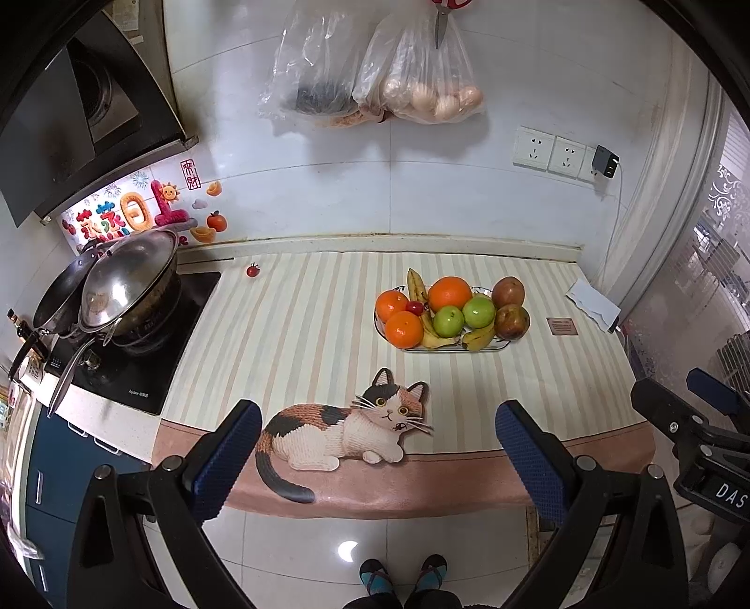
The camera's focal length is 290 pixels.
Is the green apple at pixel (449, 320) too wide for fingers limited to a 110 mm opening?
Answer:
no
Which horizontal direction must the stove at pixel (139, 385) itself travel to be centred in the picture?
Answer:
right
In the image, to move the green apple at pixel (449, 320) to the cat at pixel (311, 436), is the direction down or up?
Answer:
down
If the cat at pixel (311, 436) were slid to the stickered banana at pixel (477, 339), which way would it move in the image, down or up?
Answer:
up
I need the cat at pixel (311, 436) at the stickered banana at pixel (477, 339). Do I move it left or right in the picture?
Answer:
right
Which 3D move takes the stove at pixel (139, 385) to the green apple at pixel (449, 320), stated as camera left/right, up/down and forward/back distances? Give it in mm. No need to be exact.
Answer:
right by 614, up by 139 and forward by 14
